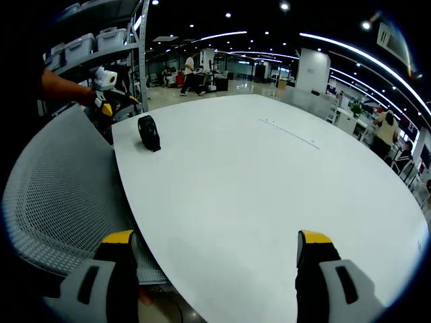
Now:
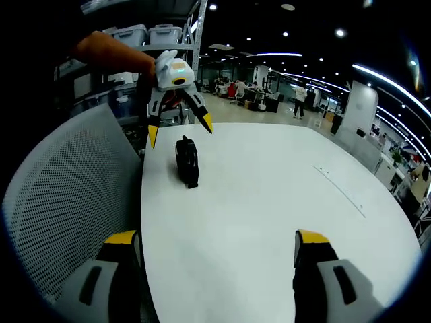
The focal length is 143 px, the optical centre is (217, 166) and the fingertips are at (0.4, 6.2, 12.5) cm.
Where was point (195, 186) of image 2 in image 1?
[158, 149]
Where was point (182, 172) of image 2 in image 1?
[146, 141]
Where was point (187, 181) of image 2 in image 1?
[151, 147]
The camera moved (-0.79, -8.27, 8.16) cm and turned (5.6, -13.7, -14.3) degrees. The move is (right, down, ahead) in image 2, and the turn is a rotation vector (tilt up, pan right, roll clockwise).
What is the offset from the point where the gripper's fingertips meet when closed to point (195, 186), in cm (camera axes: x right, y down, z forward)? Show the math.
In image 1: (158, 149)
Lens distortion: too large to triangulate
Depth ≈ 32.2 cm
Right of the camera ≈ -5.2 cm
Down from the camera ≈ 4.6 cm
From the fingertips = (right, down, depth) - fingertips = (-5.2, 4.6, 32.2) - (0.4, 6.2, 12.5) = (-5.6, -1.6, 19.7) cm
If I closed now, would that point be between the fingertips? no
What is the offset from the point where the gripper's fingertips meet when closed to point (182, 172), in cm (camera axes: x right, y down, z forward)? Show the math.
In image 1: (146, 141)
Lens distortion: too large to triangulate
Depth ≈ 32.1 cm
Right of the camera ≈ -8.0 cm
Down from the camera ≈ 1.3 cm
From the fingertips = (right, down, depth) - fingertips = (-8.0, 1.3, 32.1) - (0.4, 6.2, 12.5) = (-8.4, -4.9, 19.6) cm
If I closed now, would that point be between the fingertips? no
